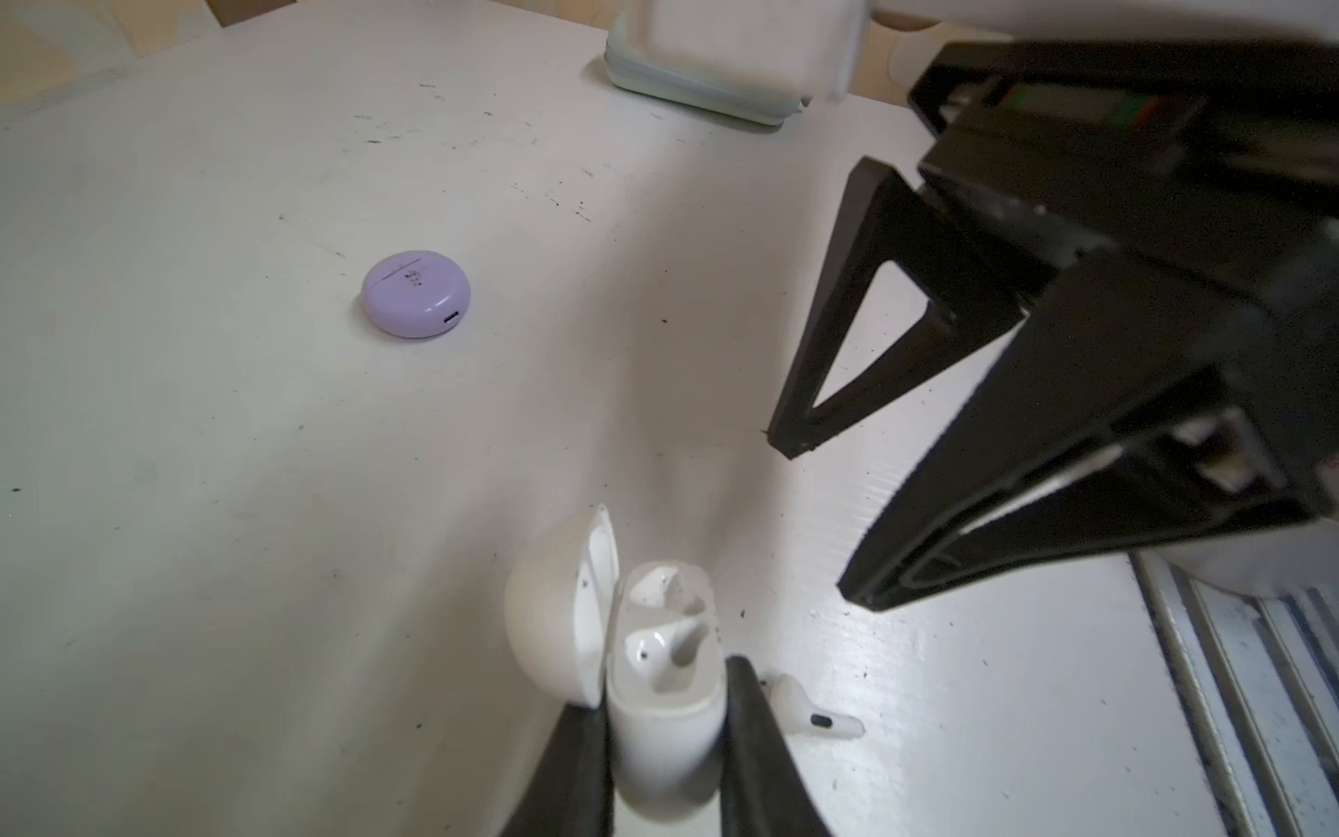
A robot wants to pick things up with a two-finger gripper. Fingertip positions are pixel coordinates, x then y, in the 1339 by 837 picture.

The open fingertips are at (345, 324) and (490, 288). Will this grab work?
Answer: Yes

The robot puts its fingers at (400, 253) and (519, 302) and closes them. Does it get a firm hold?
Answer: No

